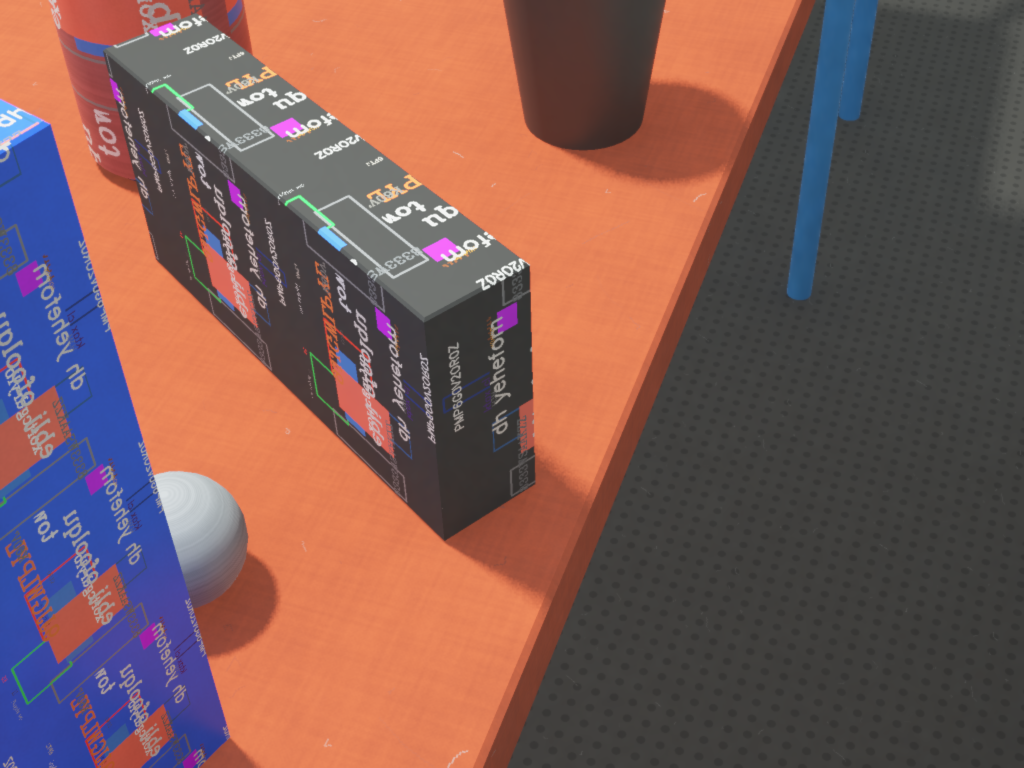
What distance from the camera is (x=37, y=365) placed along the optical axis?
279mm

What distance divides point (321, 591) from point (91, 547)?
12.3 cm

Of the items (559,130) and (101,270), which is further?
(559,130)

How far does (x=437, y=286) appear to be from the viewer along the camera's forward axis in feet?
1.275

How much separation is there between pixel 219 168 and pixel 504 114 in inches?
7.38

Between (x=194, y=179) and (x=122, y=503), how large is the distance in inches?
7.00

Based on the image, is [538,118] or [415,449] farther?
[538,118]

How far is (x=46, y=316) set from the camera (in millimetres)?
276

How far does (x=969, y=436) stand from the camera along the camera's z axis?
152.7cm

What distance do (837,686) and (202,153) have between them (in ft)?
3.290

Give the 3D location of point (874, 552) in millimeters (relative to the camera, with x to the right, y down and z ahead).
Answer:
(352, 164, 1419)

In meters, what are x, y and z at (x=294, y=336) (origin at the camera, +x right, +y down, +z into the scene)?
(-0.069, -0.015, 0.462)

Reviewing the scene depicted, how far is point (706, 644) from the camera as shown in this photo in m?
1.347

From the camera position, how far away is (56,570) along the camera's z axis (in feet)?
1.011

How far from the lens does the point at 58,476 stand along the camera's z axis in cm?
29.7

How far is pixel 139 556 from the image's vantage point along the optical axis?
0.329m
